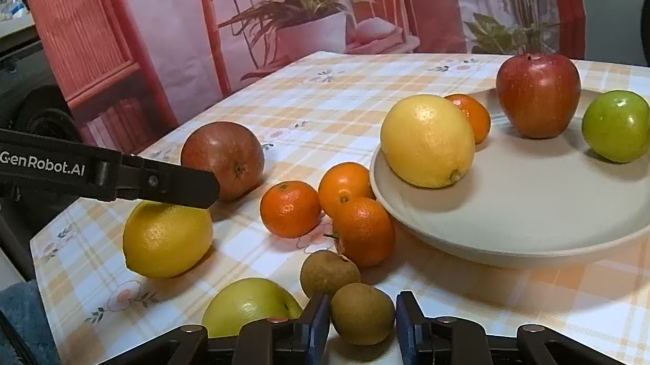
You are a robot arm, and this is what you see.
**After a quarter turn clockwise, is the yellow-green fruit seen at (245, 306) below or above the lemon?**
above

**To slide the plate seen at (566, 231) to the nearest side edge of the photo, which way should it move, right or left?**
right

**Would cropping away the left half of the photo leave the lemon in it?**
yes

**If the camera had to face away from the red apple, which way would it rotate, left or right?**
left

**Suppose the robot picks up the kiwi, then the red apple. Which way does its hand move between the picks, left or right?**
right

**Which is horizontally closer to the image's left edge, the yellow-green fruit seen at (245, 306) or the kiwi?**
the yellow-green fruit

